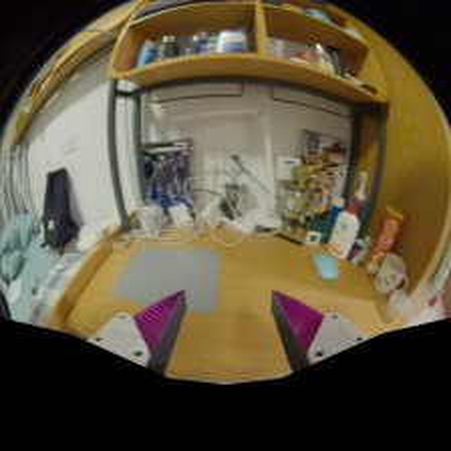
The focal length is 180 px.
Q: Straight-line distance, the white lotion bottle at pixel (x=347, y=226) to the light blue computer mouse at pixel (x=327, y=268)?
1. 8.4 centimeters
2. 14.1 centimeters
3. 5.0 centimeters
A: 2.
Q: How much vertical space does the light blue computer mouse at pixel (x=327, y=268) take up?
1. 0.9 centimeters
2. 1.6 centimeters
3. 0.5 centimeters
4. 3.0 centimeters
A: 4.
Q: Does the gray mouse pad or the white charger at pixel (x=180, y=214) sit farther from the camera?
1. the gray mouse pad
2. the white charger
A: 2.
